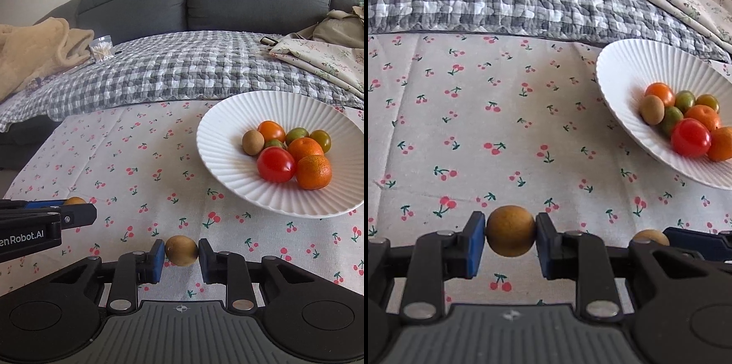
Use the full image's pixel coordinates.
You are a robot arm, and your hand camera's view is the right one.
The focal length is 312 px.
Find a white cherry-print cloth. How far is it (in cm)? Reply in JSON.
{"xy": [432, 124], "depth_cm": 26.9}
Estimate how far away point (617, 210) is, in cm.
23.5
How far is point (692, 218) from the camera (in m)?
0.237
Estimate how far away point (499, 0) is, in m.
0.359
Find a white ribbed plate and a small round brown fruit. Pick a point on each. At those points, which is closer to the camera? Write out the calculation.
White ribbed plate: at (640, 66), depth: about 33.0 cm
Small round brown fruit: at (511, 236), depth: about 13.7 cm
Comparison: 13.7 < 33.0
Closer: small round brown fruit
